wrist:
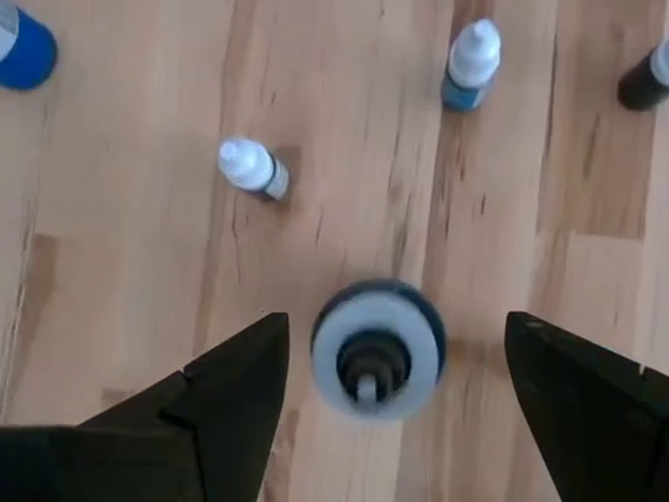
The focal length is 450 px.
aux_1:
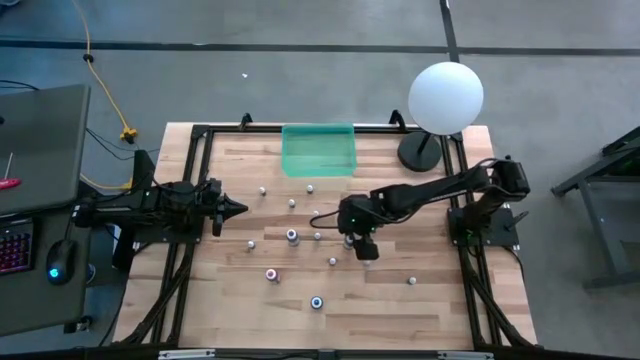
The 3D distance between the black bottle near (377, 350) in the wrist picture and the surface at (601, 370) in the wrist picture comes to 1.6 in.
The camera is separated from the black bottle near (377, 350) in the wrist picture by 3.6 in.
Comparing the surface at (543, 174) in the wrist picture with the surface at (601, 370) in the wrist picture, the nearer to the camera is the surface at (601, 370) in the wrist picture.
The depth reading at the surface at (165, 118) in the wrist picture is 8.1 in.
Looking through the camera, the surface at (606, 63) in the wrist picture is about 7.2 in away.
